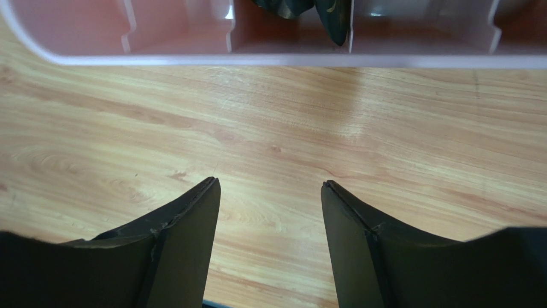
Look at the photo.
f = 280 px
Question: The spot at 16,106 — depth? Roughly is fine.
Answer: 29 centimeters.

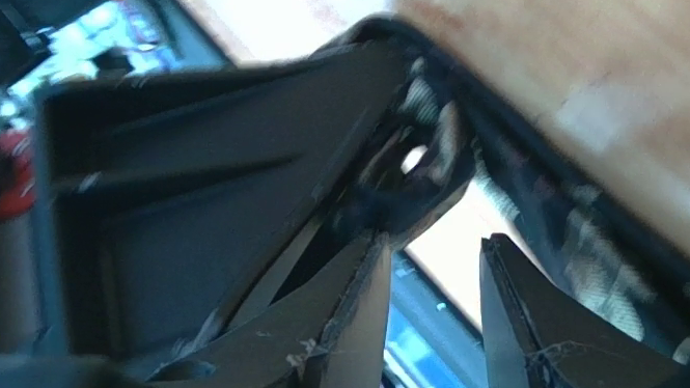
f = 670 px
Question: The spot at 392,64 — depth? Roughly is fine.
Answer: 15 centimeters.

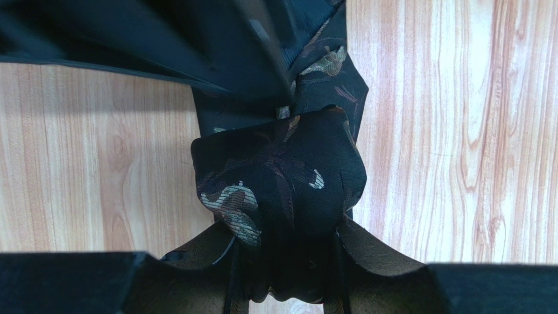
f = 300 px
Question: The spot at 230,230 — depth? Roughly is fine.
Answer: 10 centimeters.

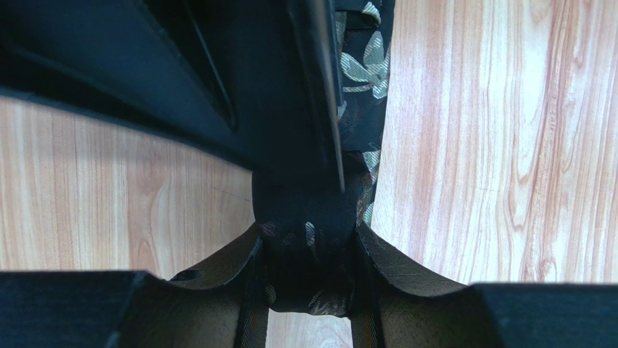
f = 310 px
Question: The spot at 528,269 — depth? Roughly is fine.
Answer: 16 centimeters.

